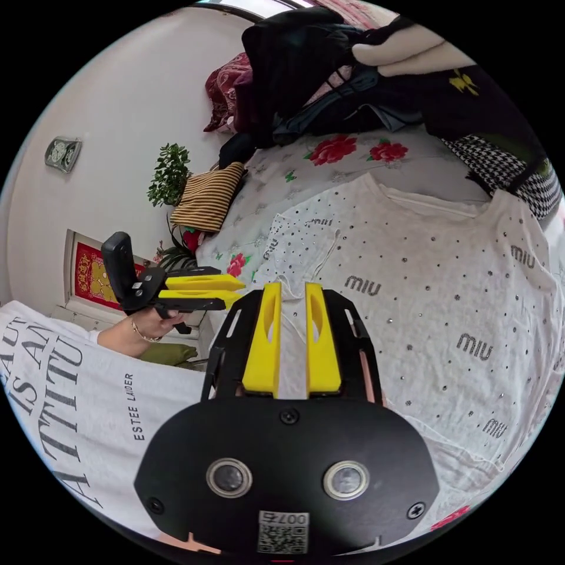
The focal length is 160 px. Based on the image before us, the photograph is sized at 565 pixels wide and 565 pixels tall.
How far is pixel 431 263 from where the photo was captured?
130mm

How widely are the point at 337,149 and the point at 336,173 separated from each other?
0.298 feet

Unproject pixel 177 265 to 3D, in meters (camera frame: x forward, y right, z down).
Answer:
(1.164, -0.865, -0.189)

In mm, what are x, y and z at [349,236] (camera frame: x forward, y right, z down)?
(202, 85, -69)

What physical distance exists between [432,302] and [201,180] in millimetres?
720

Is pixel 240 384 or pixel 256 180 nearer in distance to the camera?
pixel 240 384

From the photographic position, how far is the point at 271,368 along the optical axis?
65 mm

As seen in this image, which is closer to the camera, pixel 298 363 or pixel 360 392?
pixel 360 392

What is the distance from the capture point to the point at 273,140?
426 millimetres

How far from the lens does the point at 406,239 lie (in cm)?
15.3

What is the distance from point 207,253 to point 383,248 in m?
0.513

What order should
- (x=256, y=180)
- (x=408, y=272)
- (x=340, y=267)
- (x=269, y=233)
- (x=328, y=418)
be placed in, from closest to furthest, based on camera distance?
(x=328, y=418) < (x=408, y=272) < (x=340, y=267) < (x=269, y=233) < (x=256, y=180)

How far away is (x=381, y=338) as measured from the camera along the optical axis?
0.481 feet

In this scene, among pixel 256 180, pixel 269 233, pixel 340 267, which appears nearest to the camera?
pixel 340 267

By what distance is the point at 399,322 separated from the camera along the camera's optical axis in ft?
0.455

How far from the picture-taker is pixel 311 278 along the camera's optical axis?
0.729 ft

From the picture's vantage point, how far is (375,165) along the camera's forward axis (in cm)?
20.5

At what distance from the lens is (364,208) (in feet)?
0.644

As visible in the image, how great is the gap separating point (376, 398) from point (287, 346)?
174mm

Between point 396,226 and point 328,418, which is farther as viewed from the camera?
point 396,226

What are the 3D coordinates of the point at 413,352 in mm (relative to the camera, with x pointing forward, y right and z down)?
(123, 123, 60)

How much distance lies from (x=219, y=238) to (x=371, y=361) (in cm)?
52.6

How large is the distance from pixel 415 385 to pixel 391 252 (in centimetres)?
14.2
